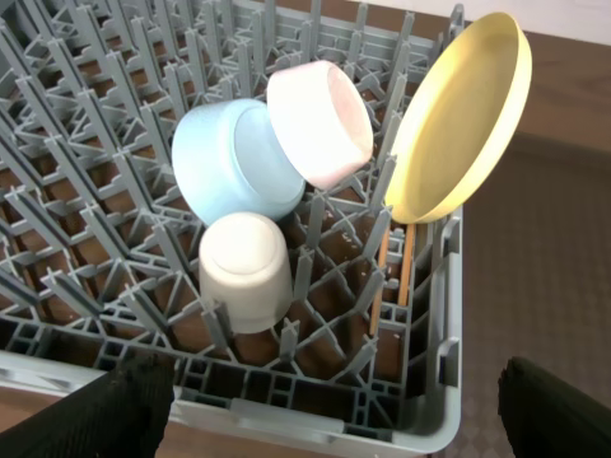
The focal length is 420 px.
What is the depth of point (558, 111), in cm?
55.0
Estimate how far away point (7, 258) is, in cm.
34.5
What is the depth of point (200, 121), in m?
0.313
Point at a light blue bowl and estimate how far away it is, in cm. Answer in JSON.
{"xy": [236, 173], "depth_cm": 30.2}
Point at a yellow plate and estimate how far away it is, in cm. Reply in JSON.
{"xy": [460, 122], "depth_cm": 36.9}
